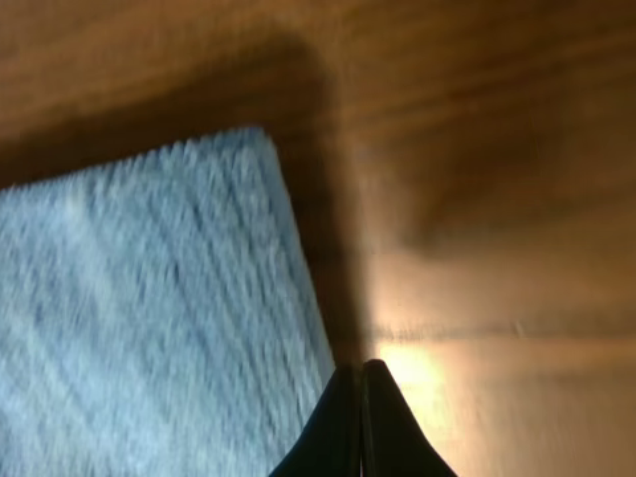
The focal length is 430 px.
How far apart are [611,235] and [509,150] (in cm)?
3.3

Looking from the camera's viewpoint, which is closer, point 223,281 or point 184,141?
point 223,281

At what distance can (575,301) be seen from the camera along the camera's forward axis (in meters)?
0.106

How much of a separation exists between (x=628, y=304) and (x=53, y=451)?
17.7cm

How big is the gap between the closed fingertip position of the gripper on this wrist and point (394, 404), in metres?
0.025

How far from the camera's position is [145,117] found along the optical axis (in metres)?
0.131

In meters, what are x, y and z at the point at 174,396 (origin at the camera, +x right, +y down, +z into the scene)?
(-0.039, 0.043, 0.120)

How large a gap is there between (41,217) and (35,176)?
0.151 feet

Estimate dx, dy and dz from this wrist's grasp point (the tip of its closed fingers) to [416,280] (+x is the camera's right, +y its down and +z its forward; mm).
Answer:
(20, -23, 25)

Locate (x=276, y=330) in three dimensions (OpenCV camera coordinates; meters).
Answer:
(-0.010, 0.023, 0.107)

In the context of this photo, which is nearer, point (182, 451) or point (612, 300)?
point (612, 300)

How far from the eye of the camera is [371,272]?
0.404ft

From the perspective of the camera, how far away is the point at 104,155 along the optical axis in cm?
14.0

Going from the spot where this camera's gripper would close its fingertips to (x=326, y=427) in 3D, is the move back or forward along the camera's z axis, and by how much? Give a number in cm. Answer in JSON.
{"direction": "back", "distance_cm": 3.0}

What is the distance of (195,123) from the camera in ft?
0.415

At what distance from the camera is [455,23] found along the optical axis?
9.7 centimetres

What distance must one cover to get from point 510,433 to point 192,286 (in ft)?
0.333

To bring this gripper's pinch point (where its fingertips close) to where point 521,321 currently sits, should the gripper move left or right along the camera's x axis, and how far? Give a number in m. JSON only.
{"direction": "right", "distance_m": 0.047}

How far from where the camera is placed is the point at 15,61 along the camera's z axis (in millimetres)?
140

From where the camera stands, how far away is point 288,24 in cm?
10.9

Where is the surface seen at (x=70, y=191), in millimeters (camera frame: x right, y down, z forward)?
(-61, -12, 112)

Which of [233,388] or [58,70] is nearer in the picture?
[233,388]

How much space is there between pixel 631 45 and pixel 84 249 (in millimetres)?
137

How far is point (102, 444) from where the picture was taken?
0.136m

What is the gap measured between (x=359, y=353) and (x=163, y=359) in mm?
56
